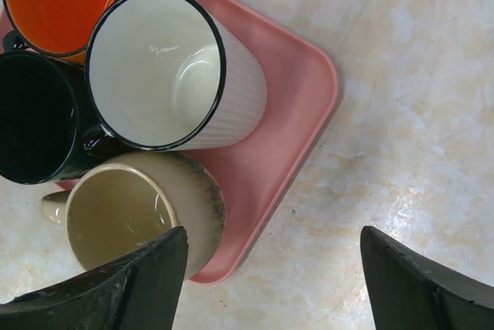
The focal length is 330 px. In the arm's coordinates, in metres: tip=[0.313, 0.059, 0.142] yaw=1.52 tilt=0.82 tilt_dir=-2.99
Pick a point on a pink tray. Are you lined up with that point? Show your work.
Pink tray: pixel (254, 167)
Where the gripper would land if lowered vertically: (309, 201)
Gap right in the image ≈ -0.046 m
Gap up in the image ≈ 0.028 m
Image right, in the arm's axes = (cos(yaw), sin(yaw)) = (cos(1.52), sin(1.52)) = (0.051, 0.999)
Image up, in the arm's axes = (-sin(yaw), cos(yaw)) = (-0.999, 0.051)
Move = gap right * image right + gap up * image up = -0.046 * (0.051, 0.999) + 0.028 * (-0.999, 0.051) = (-0.030, -0.045) m
New position = tip + move = (0.313, 0.059) + (-0.030, -0.045) = (0.283, 0.014) m
Length of the move = sqrt((-0.030)^2 + (-0.045)^2) = 0.054 m
Lined up (within 0.02 m)? 0.054 >= 0.02, so no
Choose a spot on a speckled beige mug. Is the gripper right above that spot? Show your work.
Speckled beige mug: pixel (172, 188)
Where the gripper would land if lowered vertically: (309, 201)
Gap right in the image ≈ -0.074 m
Gap up in the image ≈ 0.015 m
Image right, in the arm's axes = (cos(yaw), sin(yaw)) = (cos(1.52), sin(1.52)) = (0.051, 0.999)
Image up, in the arm's axes = (-sin(yaw), cos(yaw)) = (-0.999, 0.051)
Move = gap right * image right + gap up * image up = -0.074 * (0.051, 0.999) + 0.015 * (-0.999, 0.051) = (-0.019, -0.073) m
New position = tip + move = (0.313, 0.059) + (-0.019, -0.073) = (0.294, -0.014) m
Length of the move = sqrt((-0.019)^2 + (-0.073)^2) = 0.075 m
Lined up (within 0.02 m)? 0.075 >= 0.02, so no
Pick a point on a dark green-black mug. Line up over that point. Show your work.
Dark green-black mug: pixel (34, 129)
Where the gripper would land if lowered vertically: (309, 201)
Gap right in the image ≈ -0.204 m
Gap up in the image ≈ 0.056 m
Image right, in the arm's axes = (cos(yaw), sin(yaw)) = (cos(1.52), sin(1.52)) = (0.051, 0.999)
Image up, in the arm's axes = (-sin(yaw), cos(yaw)) = (-0.999, 0.051)
Move = gap right * image right + gap up * image up = -0.204 * (0.051, 0.999) + 0.056 * (-0.999, 0.051) = (-0.066, -0.201) m
New position = tip + move = (0.313, 0.059) + (-0.066, -0.201) = (0.247, -0.142) m
Length of the move = sqrt((-0.066)^2 + (-0.201)^2) = 0.212 m
Lined up before the move (within 0.02 m)? 0.212 >= 0.02, so no
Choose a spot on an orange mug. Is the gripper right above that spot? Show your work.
Orange mug: pixel (55, 23)
Where the gripper would land if lowered vertically: (309, 201)
Gap right in the image ≈ -0.163 m
Gap up in the image ≈ 0.124 m
Image right, in the arm's axes = (cos(yaw), sin(yaw)) = (cos(1.52), sin(1.52)) = (0.051, 0.999)
Image up, in the arm's axes = (-sin(yaw), cos(yaw)) = (-0.999, 0.051)
Move = gap right * image right + gap up * image up = -0.163 * (0.051, 0.999) + 0.124 * (-0.999, 0.051) = (-0.132, -0.157) m
New position = tip + move = (0.313, 0.059) + (-0.132, -0.157) = (0.181, -0.098) m
Length of the move = sqrt((-0.132)^2 + (-0.157)^2) = 0.205 m
Lined up (within 0.02 m)? 0.205 >= 0.02, so no
